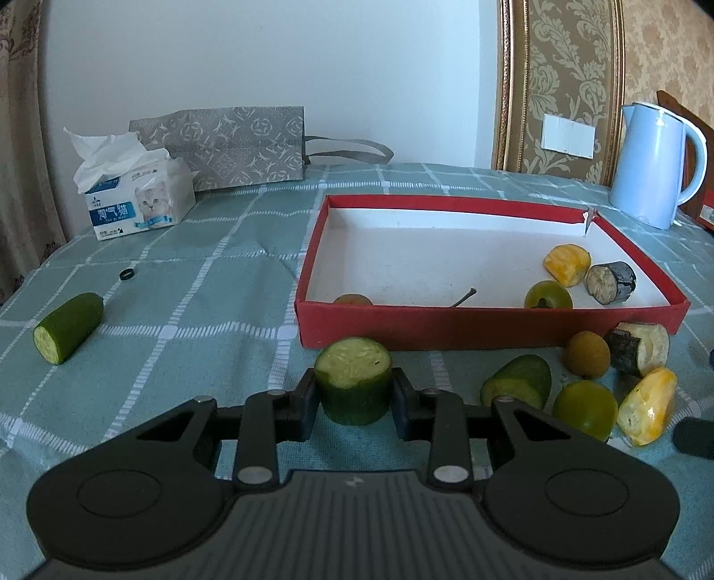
From the look of it, point 627,210 is 0.458 metres from the camera.
The distance from point 616,120 to point 627,210 is 0.368 metres.
Along the camera's viewing axis, point 226,138 is 0.432 metres out.
Relative to the camera, point 616,120 is deeper than point 87,146 by 0.295 metres.
Point 622,252 and point 417,321 are 0.270 metres apart.
Of the two, point 206,411 and point 417,321, the farther is point 417,321.
The image puts point 622,252 at a depth of 0.266 metres.
